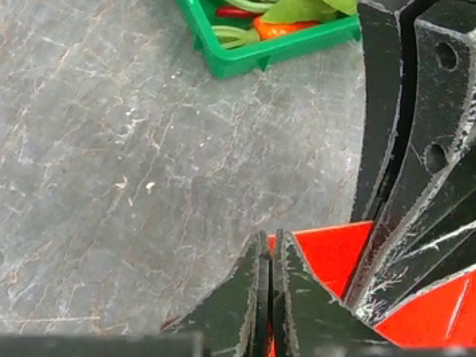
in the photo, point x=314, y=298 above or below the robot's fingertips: Below.
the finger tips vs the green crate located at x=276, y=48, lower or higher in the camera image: Lower.
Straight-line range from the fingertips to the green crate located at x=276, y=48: 372 mm.
